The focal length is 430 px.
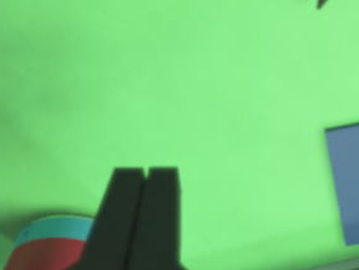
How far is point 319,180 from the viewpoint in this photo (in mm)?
166

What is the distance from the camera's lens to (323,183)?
16.7cm

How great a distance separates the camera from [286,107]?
144 millimetres

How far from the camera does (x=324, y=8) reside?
118 mm

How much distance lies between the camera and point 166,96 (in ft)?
0.480

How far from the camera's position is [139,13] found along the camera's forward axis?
0.417 ft

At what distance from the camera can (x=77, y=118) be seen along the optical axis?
6.21 inches

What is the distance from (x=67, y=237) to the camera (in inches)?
7.13
